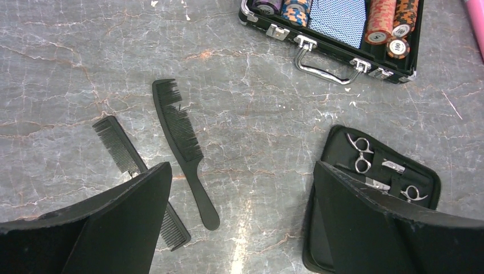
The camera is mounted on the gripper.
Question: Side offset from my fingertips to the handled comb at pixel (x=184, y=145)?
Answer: left by 0.08 m

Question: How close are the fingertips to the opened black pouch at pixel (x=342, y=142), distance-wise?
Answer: 0.27 m

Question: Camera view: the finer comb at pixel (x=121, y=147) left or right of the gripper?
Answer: left

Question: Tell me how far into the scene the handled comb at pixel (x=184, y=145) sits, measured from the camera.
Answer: 0.32 m

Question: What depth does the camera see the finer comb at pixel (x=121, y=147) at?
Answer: 0.30 m

